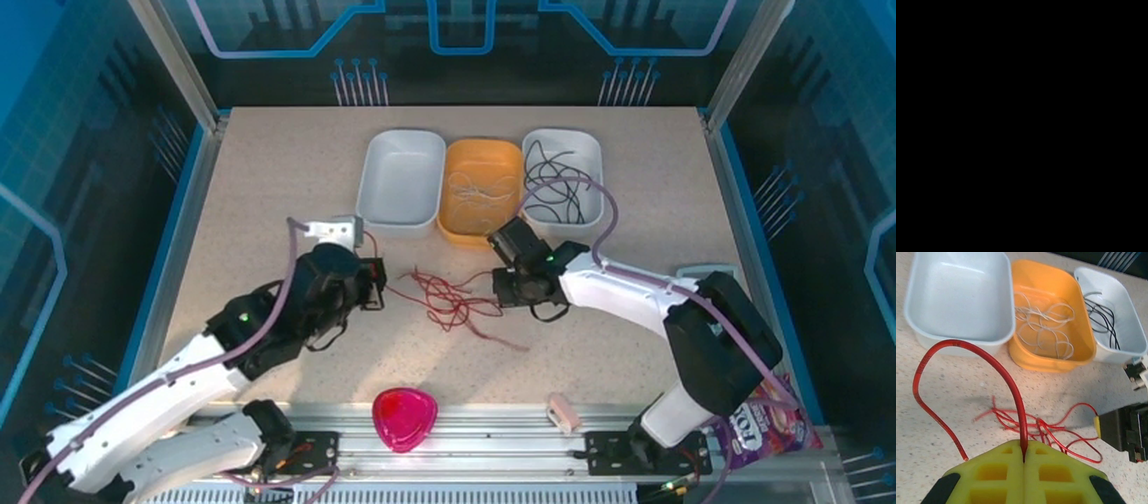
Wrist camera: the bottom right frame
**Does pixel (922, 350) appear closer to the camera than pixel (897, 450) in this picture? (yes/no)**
no

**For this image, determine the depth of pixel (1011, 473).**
Maybe 6.4 cm.

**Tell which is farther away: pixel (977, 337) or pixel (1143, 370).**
Pixel (977, 337) is further away.

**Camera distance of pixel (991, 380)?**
35.2 cm from the camera.

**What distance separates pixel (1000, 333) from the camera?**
About 37.6 cm.

